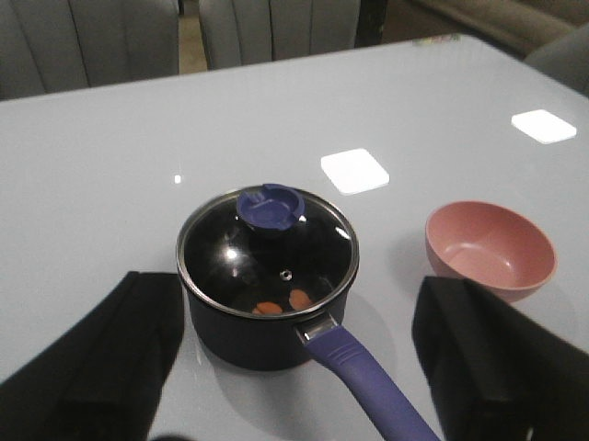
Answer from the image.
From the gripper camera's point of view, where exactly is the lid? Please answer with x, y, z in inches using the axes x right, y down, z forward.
-0.9, 1.8, 15.8
